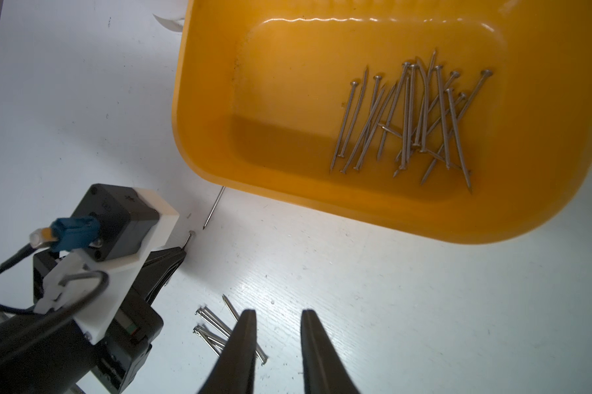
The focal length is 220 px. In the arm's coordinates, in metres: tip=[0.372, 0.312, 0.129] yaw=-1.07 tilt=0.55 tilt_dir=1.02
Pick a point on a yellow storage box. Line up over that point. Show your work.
Yellow storage box: at (200, 102)
Where the gripper would land: (314, 254)
Offset right in the picture ~ -0.091 m
Offset up in the picture ~ 0.124 m
Picture right, in the arm's axes = (cos(yaw), sin(yaw)) = (cos(-1.07), sin(-1.07)) = (0.480, -0.877)
Picture up, in the arm's axes = (-sin(yaw), cos(yaw)) = (0.877, 0.480)
Move = offset right * picture right + offset up * picture up = -0.091 * (0.480, -0.877) + 0.124 * (0.877, 0.480) = (0.065, 0.139) m
Target = tip + move = (0.372, 0.312) + (0.065, 0.139) = (0.437, 0.451) m
Distance to move = sqrt(0.065**2 + 0.139**2) = 0.153 m
Lined up to begin with (within 0.02 m)? 0.153 >= 0.02, so no
